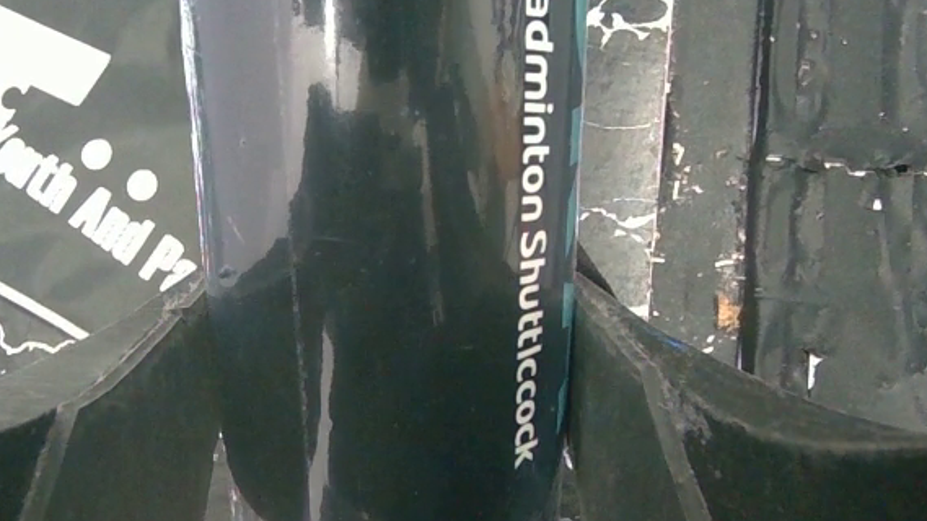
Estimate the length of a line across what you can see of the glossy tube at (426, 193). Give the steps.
Actual size: about 5.6 cm
Opposite edges: (201, 193), (574, 193)
Apparent size = 574 - 201 = 373 px
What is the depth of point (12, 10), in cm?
31.0
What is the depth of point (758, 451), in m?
0.061
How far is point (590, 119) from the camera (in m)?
0.270
